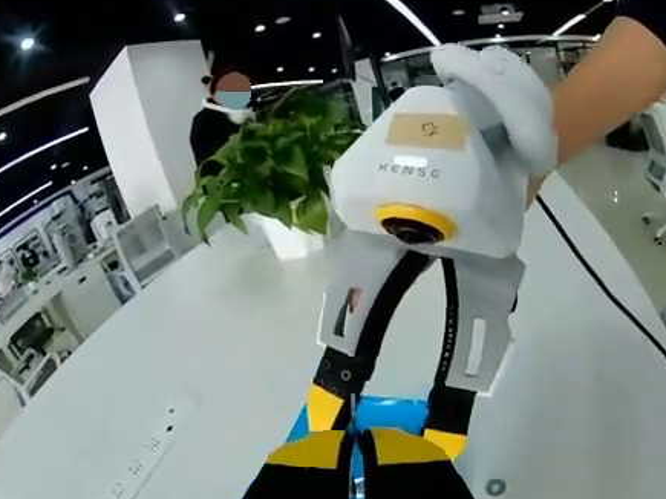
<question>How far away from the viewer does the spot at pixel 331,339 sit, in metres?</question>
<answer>0.161m</answer>
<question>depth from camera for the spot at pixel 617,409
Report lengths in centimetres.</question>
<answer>17.4cm</answer>
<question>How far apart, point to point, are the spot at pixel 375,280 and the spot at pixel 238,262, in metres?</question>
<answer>0.691m</answer>
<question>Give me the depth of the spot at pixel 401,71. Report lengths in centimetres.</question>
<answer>541.6cm</answer>
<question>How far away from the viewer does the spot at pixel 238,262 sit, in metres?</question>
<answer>0.795m</answer>
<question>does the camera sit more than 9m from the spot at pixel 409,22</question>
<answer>nope</answer>
